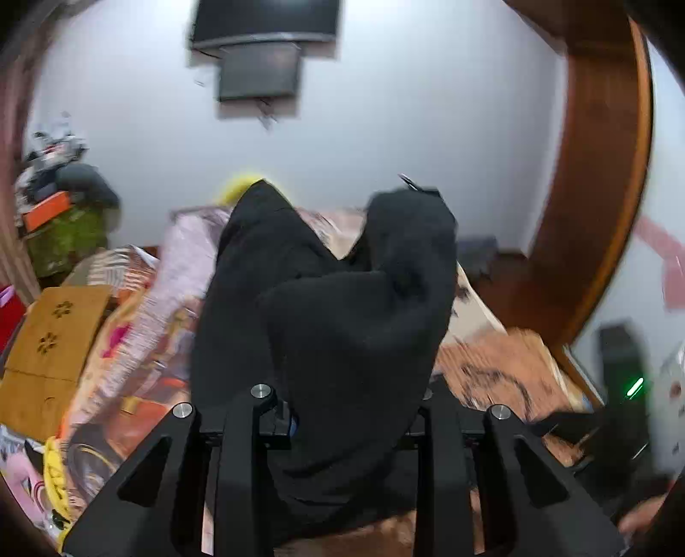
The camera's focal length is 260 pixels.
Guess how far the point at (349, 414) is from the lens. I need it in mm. about 70 mm
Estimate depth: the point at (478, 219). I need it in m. about 1.68 m
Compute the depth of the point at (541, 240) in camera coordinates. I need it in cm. about 172 cm
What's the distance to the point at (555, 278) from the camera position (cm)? about 157 cm
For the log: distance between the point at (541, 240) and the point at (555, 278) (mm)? about 351 mm
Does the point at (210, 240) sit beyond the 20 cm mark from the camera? yes
